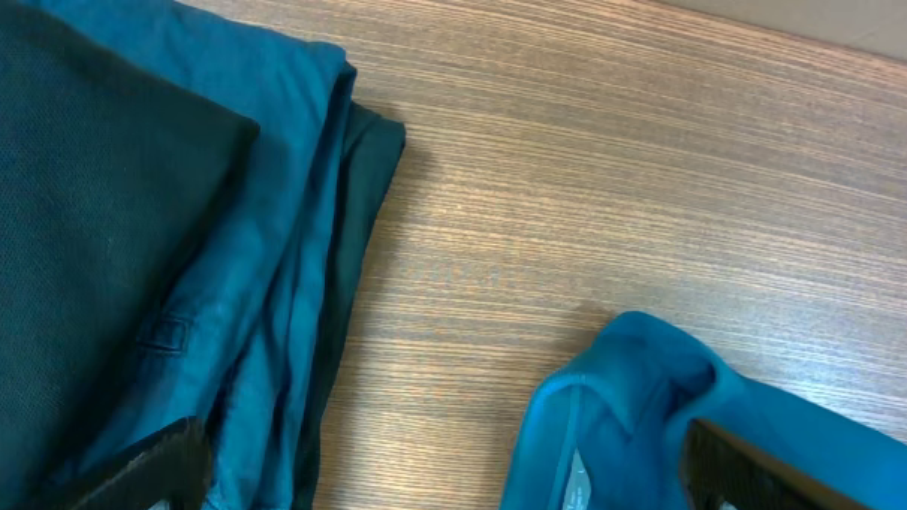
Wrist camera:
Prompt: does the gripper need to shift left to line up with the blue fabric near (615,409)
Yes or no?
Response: No.

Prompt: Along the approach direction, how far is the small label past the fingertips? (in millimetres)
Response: 120 mm.

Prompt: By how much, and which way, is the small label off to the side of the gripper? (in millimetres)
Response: Right by 73 mm.

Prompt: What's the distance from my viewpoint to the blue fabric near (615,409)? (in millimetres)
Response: 257 mm.

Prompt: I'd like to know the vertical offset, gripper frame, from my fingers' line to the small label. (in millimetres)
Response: Down by 151 mm.

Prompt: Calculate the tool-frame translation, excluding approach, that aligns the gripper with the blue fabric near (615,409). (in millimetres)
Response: Right by 89 mm; down by 107 mm.

